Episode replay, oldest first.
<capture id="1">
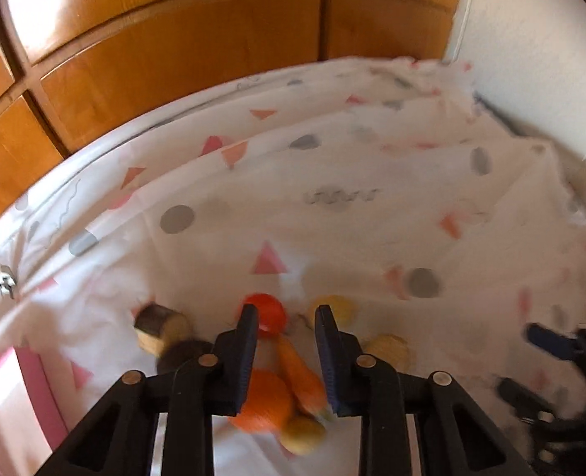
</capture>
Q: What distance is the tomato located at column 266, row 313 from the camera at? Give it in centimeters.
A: 14.5 centimeters.
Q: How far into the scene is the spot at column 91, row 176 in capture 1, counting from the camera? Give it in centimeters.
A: 21.2 centimeters.
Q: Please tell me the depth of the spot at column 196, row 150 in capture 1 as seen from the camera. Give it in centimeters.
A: 24.0 centimeters.
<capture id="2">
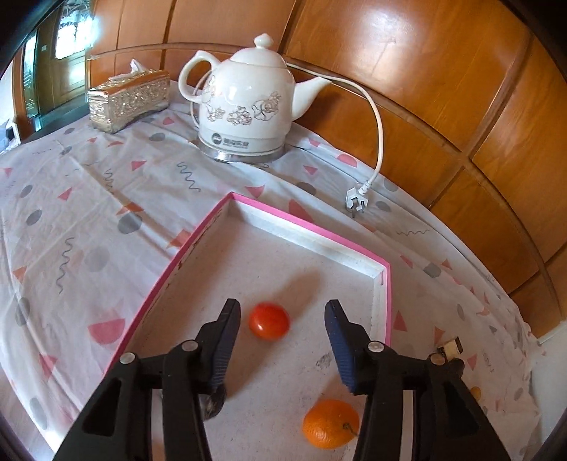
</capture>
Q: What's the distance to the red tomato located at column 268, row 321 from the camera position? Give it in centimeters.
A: 14.8 centimeters.
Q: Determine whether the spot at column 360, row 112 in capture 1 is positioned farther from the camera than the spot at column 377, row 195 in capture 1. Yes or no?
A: Yes.
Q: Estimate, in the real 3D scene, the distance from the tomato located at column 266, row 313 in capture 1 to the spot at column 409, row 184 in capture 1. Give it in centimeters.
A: 17.5 centimeters.
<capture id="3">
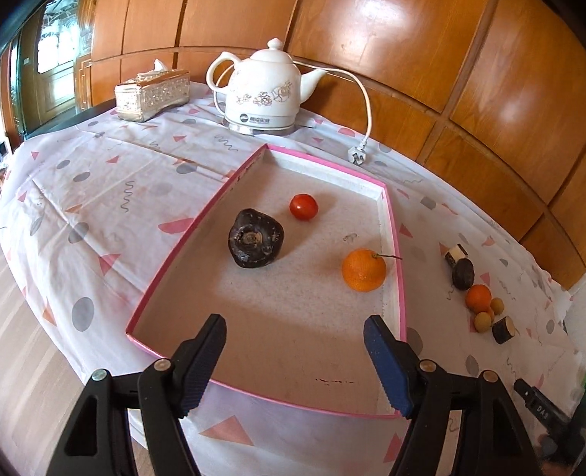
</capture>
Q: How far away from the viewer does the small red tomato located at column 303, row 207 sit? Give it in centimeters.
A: 24.4 centimeters.
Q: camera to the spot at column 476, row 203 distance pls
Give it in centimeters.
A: 44.1 centimeters.
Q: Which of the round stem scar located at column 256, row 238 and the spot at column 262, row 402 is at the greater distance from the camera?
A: The round stem scar located at column 256, row 238.
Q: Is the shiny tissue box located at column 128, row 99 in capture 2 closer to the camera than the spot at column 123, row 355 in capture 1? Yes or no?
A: No.
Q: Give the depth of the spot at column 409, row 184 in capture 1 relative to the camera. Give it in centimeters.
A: 22.0 centimeters.
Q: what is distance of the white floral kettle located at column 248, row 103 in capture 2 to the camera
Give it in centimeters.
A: 23.0 centimeters.
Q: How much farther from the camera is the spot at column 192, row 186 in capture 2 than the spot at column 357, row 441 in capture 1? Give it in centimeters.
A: 12.6 centimeters.
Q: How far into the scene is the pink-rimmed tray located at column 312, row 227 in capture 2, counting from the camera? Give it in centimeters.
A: 21.4 centimeters.
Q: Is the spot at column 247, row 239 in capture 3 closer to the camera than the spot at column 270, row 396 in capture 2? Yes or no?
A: No.
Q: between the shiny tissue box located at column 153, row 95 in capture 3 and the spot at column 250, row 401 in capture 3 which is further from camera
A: The shiny tissue box located at column 153, row 95 in capture 3.
